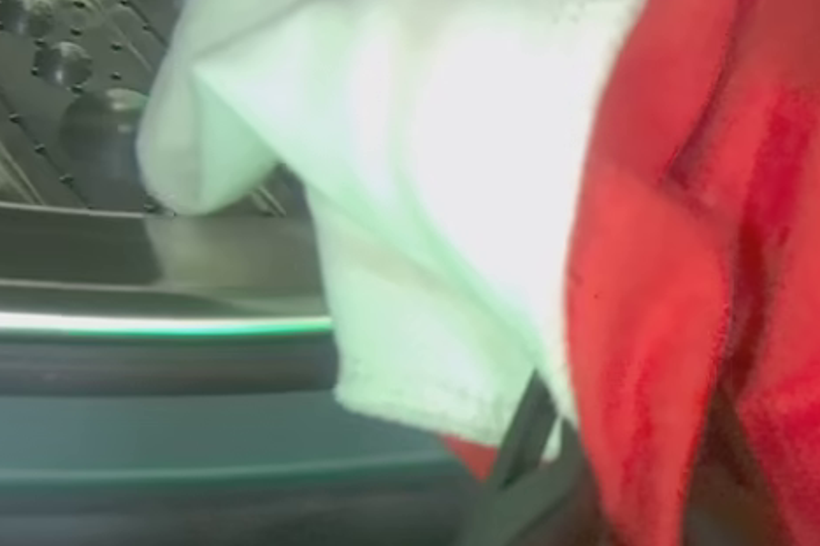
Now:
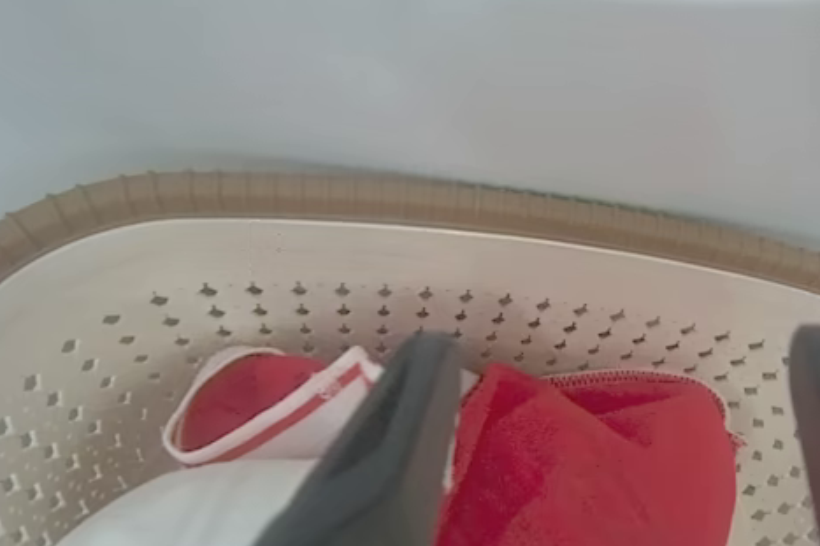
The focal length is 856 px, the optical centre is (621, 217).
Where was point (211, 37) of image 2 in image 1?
out of view
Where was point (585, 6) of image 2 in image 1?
out of view
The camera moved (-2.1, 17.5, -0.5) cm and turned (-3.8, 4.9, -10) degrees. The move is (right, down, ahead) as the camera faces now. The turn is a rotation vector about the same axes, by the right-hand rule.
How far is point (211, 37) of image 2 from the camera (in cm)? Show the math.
Match in image 1: out of view, so can't triangulate
Depth ≈ 18.2 cm
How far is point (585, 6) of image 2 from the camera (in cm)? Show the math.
Match in image 1: out of view, so can't triangulate
Depth ≈ 17.0 cm
